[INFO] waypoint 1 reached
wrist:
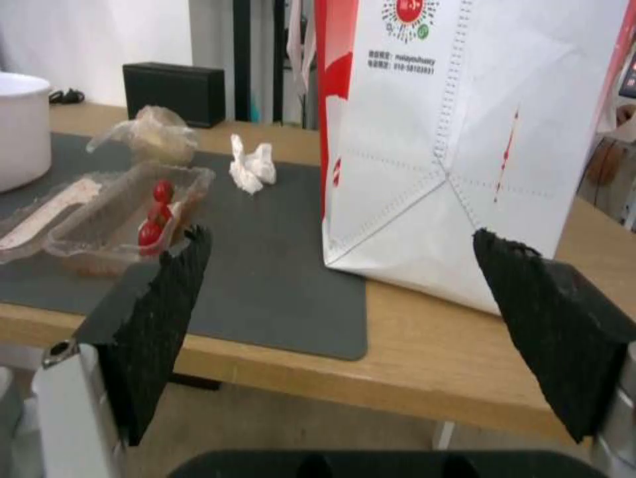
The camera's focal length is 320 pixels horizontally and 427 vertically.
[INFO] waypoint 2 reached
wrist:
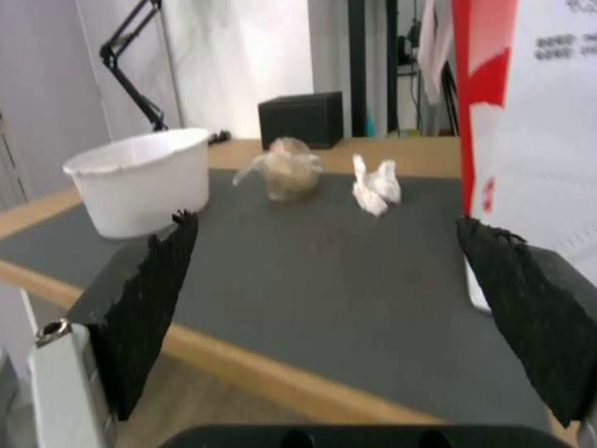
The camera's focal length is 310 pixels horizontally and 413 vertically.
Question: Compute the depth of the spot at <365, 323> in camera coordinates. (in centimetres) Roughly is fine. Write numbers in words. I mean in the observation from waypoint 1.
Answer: Twenty-nine centimetres

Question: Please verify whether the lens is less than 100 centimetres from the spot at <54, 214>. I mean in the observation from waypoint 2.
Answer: Yes

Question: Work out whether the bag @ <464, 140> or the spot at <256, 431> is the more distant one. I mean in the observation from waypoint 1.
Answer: The spot at <256, 431>

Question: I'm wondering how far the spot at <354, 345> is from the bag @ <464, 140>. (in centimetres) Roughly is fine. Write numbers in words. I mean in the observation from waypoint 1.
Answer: Sixteen centimetres

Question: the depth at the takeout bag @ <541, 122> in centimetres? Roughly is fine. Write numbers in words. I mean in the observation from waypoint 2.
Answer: Twenty-two centimetres

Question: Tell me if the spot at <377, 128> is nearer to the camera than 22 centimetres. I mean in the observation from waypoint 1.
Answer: No

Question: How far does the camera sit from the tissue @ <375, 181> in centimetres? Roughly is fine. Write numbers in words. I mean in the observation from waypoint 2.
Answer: Forty-seven centimetres

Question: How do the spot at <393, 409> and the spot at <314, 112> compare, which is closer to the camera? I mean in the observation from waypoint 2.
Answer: The spot at <393, 409>

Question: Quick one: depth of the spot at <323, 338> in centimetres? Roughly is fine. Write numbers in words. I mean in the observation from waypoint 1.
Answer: Twenty-seven centimetres

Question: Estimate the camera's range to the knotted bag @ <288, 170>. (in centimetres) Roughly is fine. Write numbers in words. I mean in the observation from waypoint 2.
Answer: Forty-nine centimetres

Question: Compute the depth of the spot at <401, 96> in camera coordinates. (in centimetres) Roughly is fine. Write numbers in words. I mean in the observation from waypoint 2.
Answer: One hundred eighty-four centimetres

